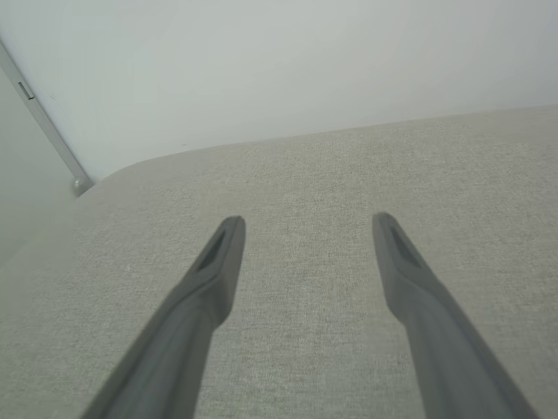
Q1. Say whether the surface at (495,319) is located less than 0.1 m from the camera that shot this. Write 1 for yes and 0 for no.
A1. 0

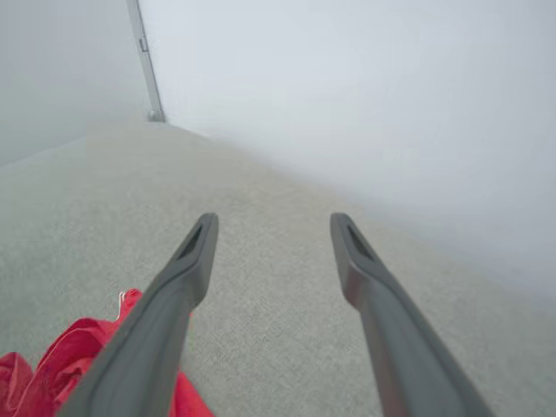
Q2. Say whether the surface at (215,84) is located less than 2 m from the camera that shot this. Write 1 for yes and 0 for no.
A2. 1

